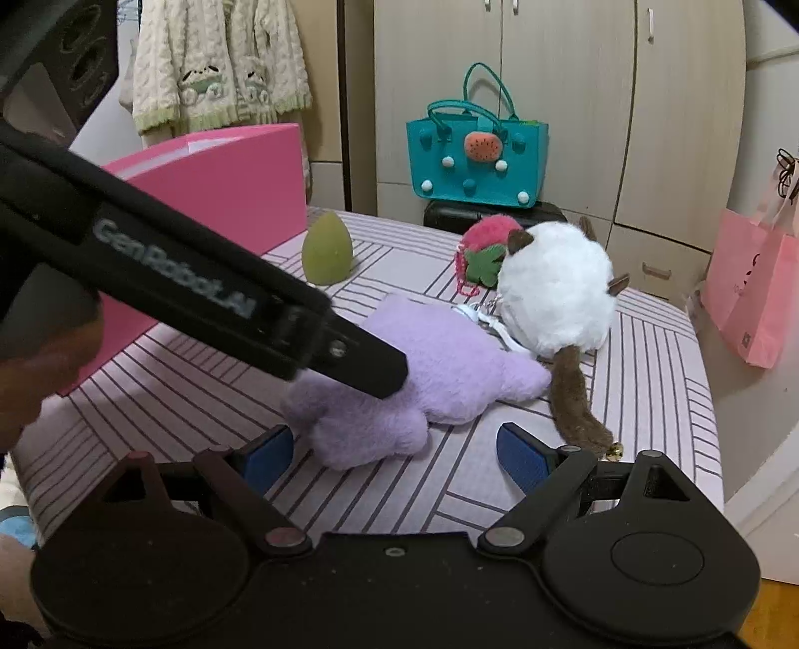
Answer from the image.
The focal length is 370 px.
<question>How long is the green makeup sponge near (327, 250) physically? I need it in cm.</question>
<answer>5.3cm.</answer>
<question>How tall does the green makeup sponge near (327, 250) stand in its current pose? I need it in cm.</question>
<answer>4.1cm.</answer>
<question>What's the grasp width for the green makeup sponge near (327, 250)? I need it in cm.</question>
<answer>3.6cm.</answer>
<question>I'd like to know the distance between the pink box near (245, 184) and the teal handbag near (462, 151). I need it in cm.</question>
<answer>60.5cm.</answer>
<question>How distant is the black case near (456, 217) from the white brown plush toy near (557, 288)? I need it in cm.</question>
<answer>66.4cm.</answer>
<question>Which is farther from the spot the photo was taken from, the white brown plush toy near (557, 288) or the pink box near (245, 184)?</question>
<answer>The pink box.</answer>
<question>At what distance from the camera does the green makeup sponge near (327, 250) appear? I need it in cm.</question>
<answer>25.4cm.</answer>
